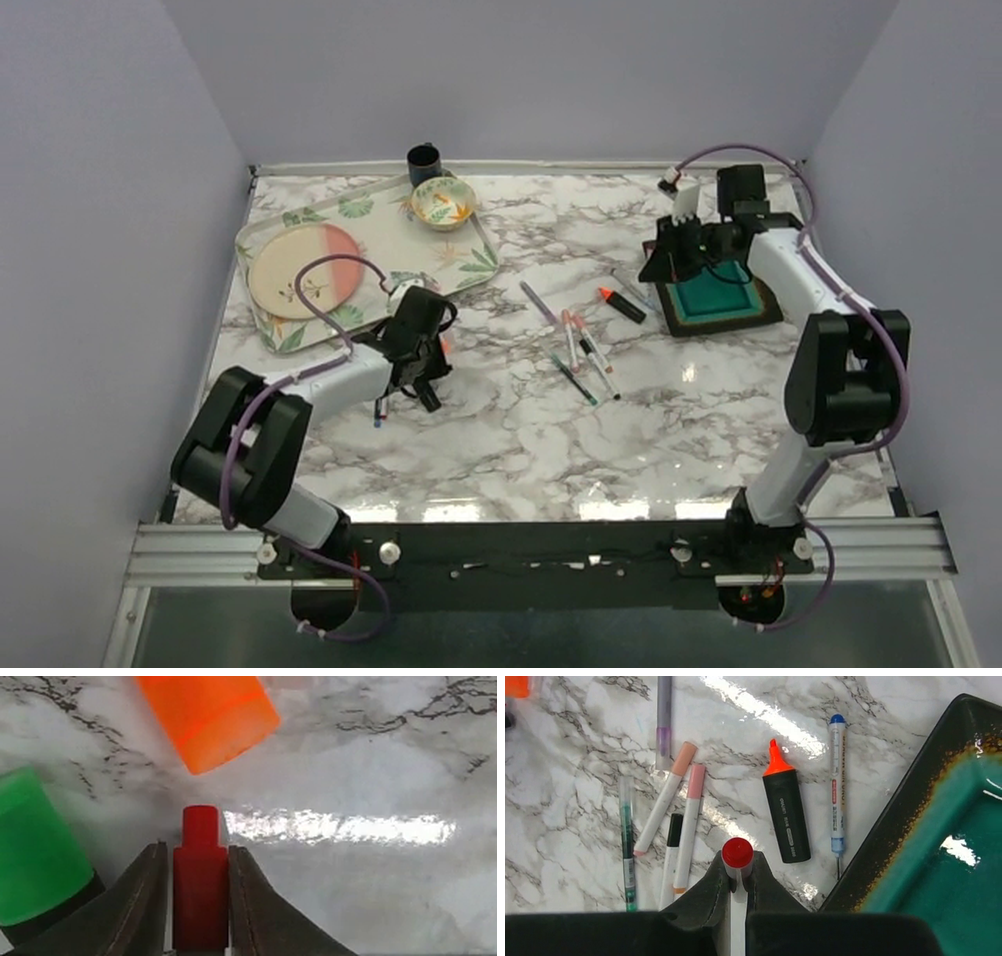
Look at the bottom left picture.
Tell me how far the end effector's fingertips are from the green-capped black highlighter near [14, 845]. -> I'd put it at 1.8 inches.
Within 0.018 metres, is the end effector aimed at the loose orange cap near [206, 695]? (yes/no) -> no
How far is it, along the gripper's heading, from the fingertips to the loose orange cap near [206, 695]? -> 0.9 inches more.
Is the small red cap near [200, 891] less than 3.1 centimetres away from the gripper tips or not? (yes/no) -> yes
